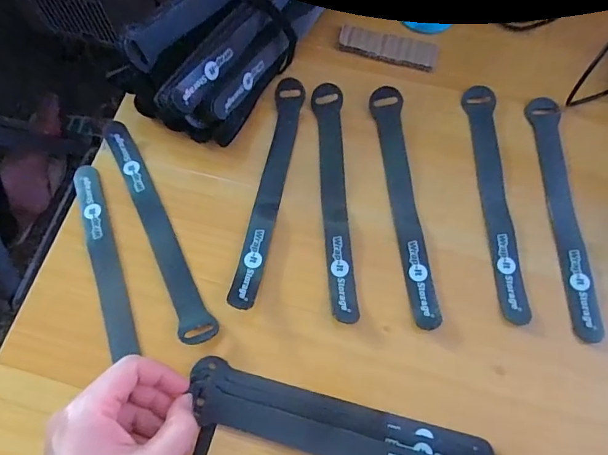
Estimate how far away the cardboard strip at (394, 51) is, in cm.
41.0
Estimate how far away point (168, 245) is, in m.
0.339
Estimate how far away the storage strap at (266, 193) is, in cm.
35.4
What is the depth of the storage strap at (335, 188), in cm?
35.3
